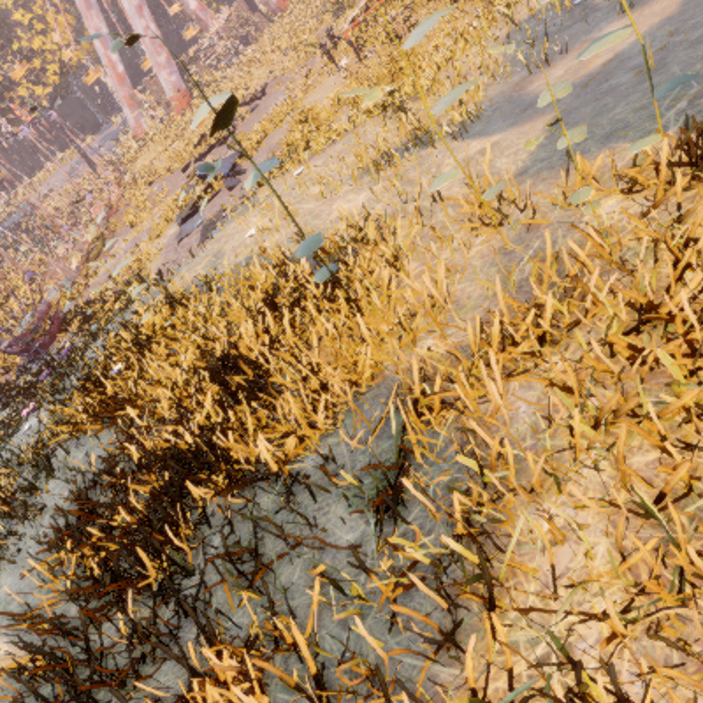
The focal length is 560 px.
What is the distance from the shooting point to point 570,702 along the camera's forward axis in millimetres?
1968

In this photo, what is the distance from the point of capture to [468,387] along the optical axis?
3.47 meters

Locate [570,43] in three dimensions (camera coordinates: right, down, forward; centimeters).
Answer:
(303, -430, 853)

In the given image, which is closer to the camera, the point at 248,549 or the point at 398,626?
the point at 398,626

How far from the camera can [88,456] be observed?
6.50m

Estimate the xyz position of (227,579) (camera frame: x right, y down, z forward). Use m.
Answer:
(-0.78, 1.42, 3.36)

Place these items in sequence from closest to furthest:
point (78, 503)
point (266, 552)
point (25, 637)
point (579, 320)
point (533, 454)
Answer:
point (533, 454) < point (579, 320) < point (266, 552) < point (25, 637) < point (78, 503)

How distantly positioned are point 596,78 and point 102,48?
175 ft

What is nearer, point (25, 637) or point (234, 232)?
point (25, 637)

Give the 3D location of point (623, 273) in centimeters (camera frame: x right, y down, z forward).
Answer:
(168, -47, 371)

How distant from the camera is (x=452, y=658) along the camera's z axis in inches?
95.1

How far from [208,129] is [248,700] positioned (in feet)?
109

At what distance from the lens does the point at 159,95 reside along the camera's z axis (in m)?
46.9

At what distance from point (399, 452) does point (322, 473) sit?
2.23ft

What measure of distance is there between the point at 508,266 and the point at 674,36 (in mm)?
3718

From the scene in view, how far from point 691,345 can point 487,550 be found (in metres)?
1.41

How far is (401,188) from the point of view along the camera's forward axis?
23.1 ft

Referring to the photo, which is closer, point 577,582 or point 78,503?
point 577,582

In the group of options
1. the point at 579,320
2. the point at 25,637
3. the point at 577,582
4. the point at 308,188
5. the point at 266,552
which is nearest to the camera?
the point at 577,582

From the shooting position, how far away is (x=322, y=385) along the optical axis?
4369mm

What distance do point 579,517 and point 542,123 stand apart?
5.05 m

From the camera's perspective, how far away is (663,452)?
2.62 metres

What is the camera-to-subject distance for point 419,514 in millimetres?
3248
